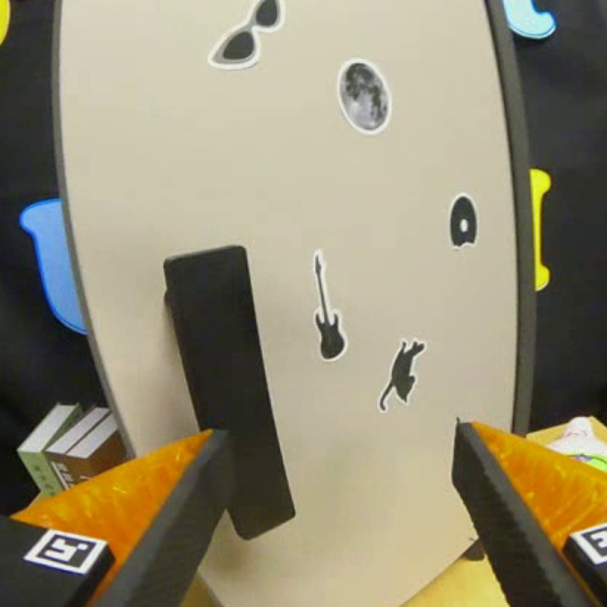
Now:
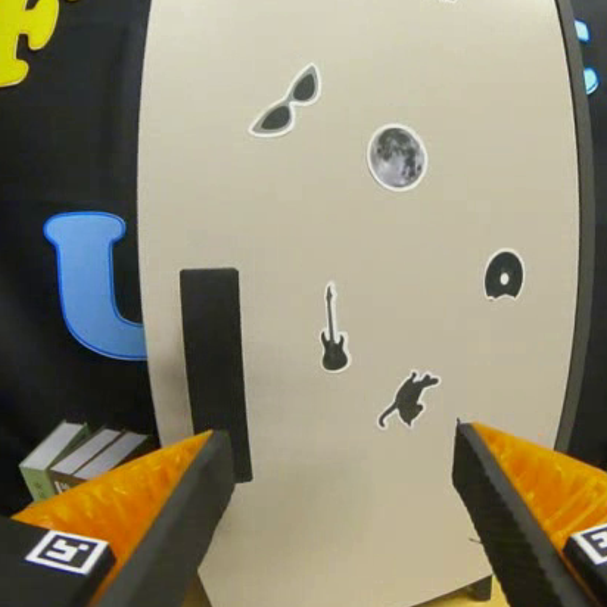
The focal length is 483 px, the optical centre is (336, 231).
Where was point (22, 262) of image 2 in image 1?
[5, 256]
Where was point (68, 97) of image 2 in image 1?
[28, 93]
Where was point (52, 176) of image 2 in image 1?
[22, 169]
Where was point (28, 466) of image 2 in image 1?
[25, 450]
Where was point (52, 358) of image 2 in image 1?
[43, 346]
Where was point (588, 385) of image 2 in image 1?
[576, 329]
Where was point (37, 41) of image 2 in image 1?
out of view
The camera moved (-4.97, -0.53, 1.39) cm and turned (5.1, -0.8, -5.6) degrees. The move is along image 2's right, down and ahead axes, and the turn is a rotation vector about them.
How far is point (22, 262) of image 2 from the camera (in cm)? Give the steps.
In image 1: (5, 256)
Lens distortion: too large to triangulate
Estimated depth ≈ 77.3 cm
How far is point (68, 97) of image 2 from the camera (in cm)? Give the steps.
In image 1: (28, 93)
Lens distortion: too large to triangulate
Estimated depth ≈ 81.0 cm
